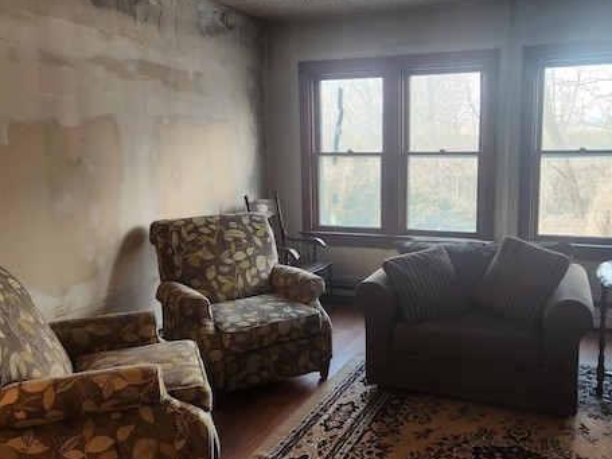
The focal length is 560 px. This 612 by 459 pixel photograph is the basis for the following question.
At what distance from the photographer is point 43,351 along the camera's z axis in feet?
7.89

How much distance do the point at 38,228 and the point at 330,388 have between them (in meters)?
1.89

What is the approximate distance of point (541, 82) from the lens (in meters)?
4.40

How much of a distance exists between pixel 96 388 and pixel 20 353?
0.38 metres

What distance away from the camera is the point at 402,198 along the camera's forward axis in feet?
16.4

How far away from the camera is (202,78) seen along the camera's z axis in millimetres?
4470

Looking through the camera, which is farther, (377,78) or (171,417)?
(377,78)

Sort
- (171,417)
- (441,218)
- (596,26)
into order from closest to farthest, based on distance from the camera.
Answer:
(171,417) → (596,26) → (441,218)

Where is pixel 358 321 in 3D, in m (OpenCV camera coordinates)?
(0.45, 0.77, 4.72)

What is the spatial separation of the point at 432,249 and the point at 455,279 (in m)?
0.24

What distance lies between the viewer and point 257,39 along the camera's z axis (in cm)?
518

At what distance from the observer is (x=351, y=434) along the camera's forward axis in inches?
110

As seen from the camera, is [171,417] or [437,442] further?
[437,442]

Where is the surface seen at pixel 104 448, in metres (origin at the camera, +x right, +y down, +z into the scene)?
(-0.76, 0.83, 2.18)

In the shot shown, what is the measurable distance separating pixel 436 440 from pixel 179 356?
1.30 m

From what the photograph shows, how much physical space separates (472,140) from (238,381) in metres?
2.85

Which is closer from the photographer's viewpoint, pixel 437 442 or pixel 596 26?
pixel 437 442

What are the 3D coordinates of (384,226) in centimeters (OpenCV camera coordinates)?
(71, -2, 508)

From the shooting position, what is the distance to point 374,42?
488cm

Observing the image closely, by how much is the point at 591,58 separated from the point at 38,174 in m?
3.94

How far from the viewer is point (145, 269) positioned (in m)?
3.98

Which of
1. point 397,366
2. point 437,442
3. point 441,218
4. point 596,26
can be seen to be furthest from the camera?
point 441,218

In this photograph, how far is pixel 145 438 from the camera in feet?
7.30
